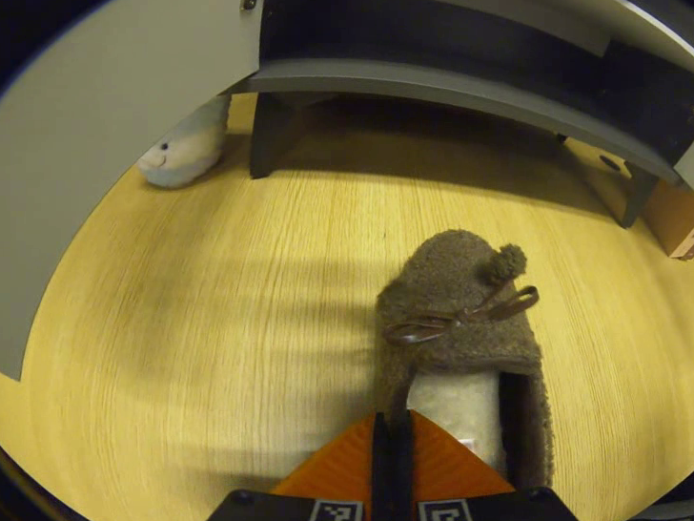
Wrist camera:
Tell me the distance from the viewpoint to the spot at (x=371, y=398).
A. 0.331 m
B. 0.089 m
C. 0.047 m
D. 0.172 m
D
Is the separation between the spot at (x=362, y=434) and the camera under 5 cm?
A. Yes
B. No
B
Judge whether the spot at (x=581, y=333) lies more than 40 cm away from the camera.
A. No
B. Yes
A
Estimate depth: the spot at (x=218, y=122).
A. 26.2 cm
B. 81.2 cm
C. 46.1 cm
A
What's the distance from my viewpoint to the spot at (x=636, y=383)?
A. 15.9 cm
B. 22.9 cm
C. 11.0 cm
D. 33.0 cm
A
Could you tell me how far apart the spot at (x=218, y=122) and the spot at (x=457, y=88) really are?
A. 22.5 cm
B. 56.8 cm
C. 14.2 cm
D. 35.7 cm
A
